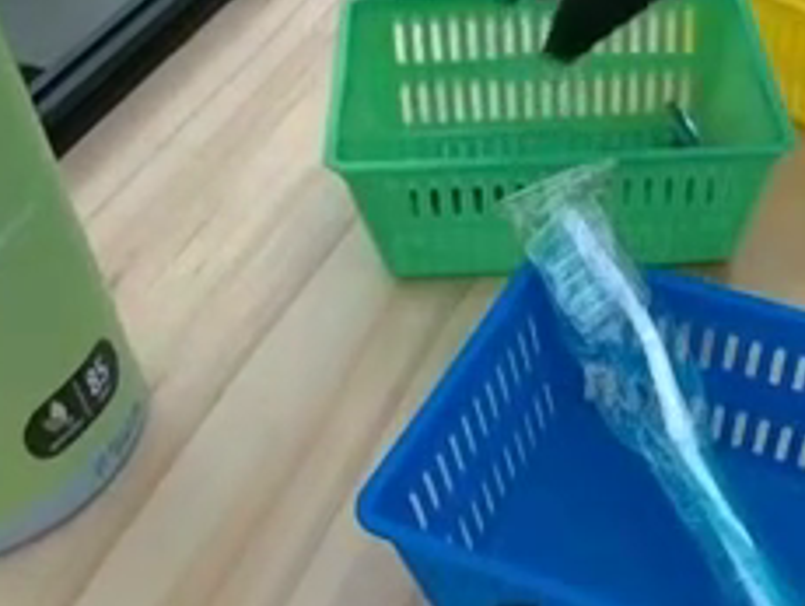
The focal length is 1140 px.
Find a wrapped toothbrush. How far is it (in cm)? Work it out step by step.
Pixel: (649, 429)
Edges: (552, 179), (727, 592)
Span in pixels = sqrt((727 - 552)^2 + (592 - 179)^2) = 449 px
True span: about 12.2 cm
Distance = focal length * true span / span in pixels = 1140 * 12.2 / 449 = 31.0 cm
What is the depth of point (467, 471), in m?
0.312
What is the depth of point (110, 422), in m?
0.336
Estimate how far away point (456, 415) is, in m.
0.299
